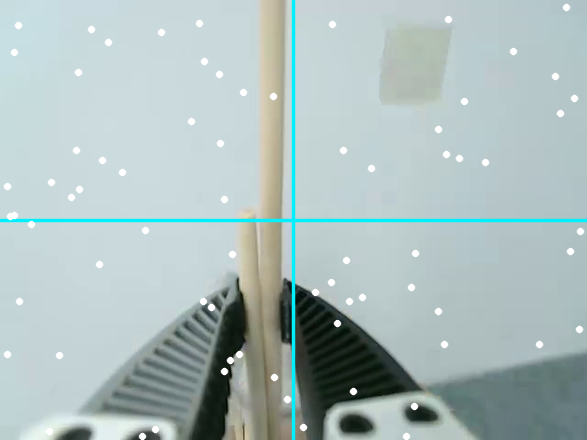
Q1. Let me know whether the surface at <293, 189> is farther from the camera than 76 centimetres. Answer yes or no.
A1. no

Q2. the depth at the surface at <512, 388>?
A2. approx. 44.7 centimetres

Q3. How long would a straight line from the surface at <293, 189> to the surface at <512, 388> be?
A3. approx. 32.7 centimetres

